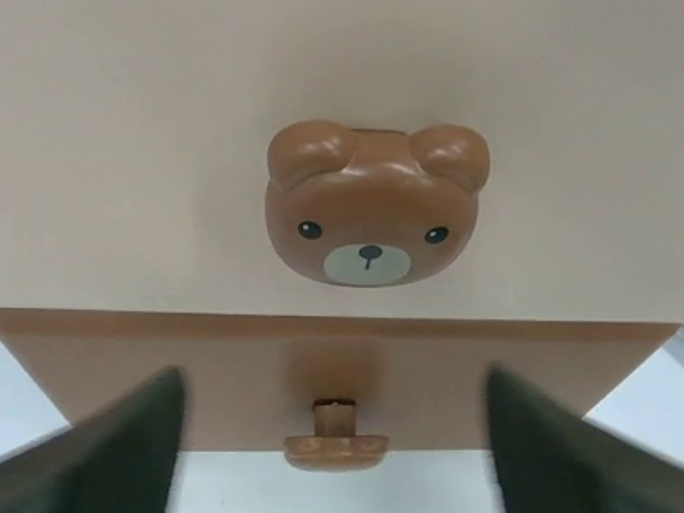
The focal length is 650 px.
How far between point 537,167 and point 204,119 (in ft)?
0.302

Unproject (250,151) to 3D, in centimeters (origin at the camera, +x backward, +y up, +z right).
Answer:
(-17.7, 2.8, -2.5)

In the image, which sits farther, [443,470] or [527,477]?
[443,470]

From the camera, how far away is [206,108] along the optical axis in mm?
166

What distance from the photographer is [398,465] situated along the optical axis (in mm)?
507

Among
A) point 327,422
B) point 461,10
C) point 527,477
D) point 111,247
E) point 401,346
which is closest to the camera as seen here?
point 527,477

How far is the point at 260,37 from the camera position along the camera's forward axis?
0.491 ft

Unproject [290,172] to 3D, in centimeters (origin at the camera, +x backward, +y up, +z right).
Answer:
(-15.4, 1.9, -1.2)

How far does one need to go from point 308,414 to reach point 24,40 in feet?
0.802

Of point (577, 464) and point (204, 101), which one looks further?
point (204, 101)

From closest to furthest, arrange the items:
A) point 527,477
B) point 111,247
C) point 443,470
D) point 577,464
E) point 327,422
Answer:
point 577,464
point 527,477
point 111,247
point 327,422
point 443,470

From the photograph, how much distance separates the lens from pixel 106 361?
0.293m

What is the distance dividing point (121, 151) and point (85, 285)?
0.074m

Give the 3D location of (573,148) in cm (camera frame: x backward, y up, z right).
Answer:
(-17.8, 2.9, 6.3)

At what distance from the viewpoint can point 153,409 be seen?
4.76 inches

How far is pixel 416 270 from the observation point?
17.7 centimetres

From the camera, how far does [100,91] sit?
162 millimetres

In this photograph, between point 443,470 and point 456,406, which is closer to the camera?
point 456,406

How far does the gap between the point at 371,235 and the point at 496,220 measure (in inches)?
2.33

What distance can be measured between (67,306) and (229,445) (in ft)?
0.587

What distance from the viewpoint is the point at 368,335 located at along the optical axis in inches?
10.73

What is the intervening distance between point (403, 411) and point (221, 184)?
19.8cm

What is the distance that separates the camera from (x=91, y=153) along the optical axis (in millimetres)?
178
